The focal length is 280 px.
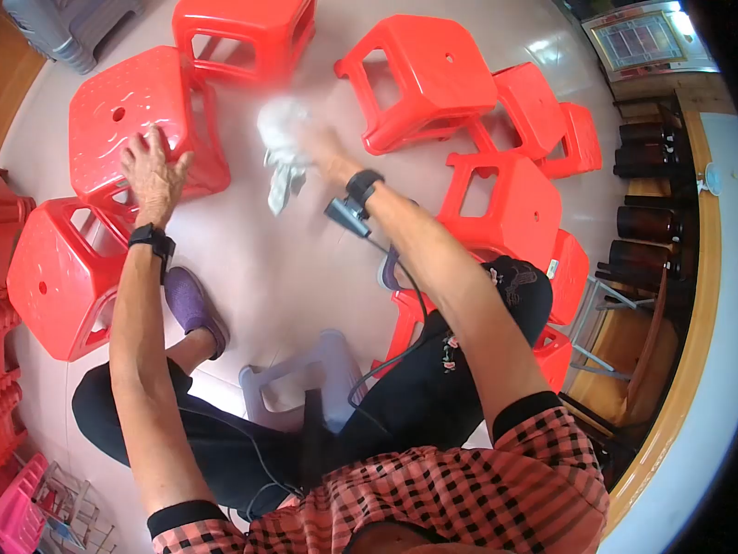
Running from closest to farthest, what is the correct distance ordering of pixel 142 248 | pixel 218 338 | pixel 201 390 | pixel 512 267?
pixel 142 248
pixel 512 267
pixel 218 338
pixel 201 390

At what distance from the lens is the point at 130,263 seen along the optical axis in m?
0.237

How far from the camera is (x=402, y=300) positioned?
768 millimetres

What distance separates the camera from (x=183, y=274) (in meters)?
0.601

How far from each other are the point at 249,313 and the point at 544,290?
663 millimetres

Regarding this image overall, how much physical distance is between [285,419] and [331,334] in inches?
11.05

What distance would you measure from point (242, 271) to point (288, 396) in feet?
1.215

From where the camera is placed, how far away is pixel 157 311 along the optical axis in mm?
248

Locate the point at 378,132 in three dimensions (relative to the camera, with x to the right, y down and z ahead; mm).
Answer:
(34, -372, 664)

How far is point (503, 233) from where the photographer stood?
0.593 m

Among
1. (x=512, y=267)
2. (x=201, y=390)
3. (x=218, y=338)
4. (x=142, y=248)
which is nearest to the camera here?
(x=142, y=248)

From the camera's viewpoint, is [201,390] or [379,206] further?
[201,390]

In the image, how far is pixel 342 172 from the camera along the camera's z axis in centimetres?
36.5

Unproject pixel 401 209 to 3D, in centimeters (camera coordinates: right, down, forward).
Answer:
(3.9, -7.9, 33.0)

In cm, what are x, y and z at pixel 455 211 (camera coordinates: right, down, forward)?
(23.9, -17.4, 72.7)

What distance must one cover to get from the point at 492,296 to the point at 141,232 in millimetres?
400

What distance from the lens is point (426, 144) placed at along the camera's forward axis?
783mm

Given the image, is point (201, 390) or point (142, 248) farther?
point (201, 390)

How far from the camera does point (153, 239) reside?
269mm

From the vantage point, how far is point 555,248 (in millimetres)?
717

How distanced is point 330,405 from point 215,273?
42.6cm

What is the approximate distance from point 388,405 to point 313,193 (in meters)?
0.525
